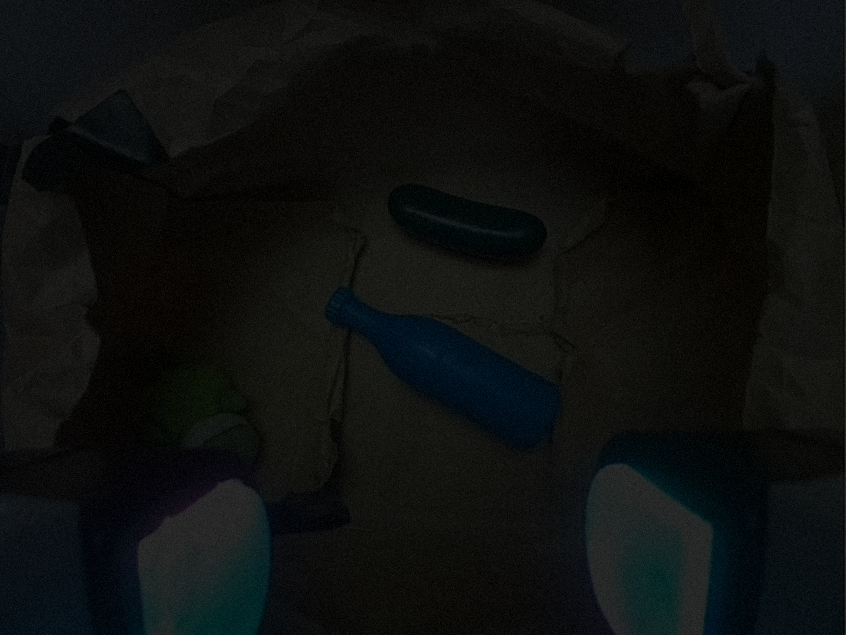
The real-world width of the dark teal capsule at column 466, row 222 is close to 23 mm.
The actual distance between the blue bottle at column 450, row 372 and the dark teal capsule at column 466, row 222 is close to 65 mm.
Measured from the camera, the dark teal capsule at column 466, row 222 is 191 mm away.
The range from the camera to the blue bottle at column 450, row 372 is 183 mm.
